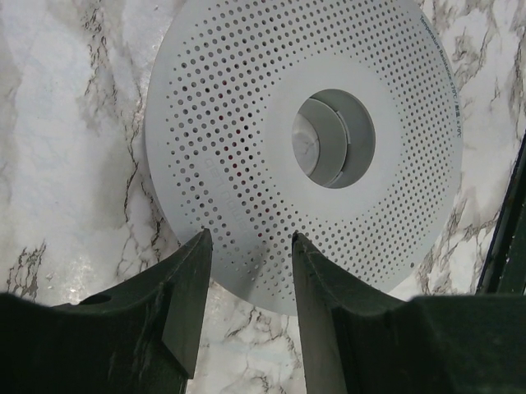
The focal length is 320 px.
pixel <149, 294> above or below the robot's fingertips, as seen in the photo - below
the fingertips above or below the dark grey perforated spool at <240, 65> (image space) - below
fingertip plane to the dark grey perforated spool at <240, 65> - 6.7 centimetres
